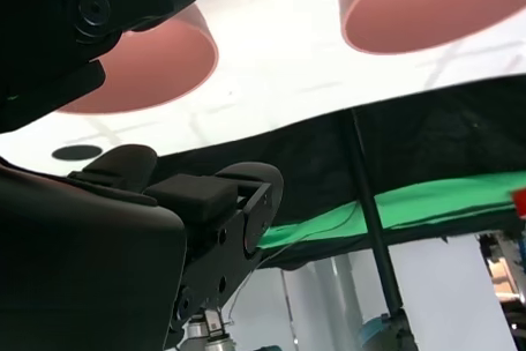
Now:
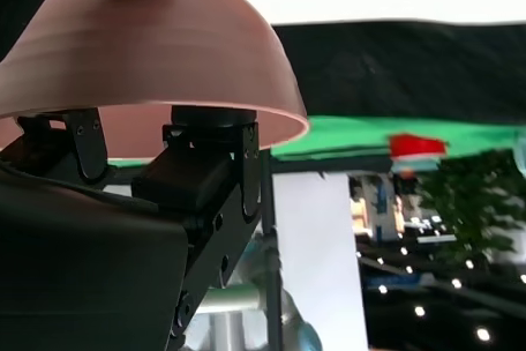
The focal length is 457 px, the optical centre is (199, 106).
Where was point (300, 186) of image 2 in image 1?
[423, 254]
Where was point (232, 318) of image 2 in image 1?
out of view
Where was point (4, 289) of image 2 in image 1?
on the gripper
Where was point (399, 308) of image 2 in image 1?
out of view
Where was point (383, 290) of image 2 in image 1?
out of view
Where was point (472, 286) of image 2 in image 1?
out of view
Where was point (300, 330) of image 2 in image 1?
out of view
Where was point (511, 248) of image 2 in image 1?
out of view
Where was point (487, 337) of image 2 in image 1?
out of view
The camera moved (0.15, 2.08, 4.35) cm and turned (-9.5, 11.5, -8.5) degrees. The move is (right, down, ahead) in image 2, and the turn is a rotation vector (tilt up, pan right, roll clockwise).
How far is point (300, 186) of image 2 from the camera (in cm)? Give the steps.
Match in image 1: (423, 254)
Lens distortion: small
Without the rotation = (423, 254) rotated by (9.5, -11.5, 8.5) degrees = (296, 188)
Disparity in x = 296 − 300 = -4 px, too small to triangulate
Depth by eye ≈ 219.4 cm
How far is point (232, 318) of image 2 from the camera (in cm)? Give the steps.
Match in image 1: out of view, so can't triangulate
Depth by eye ≈ 186.0 cm
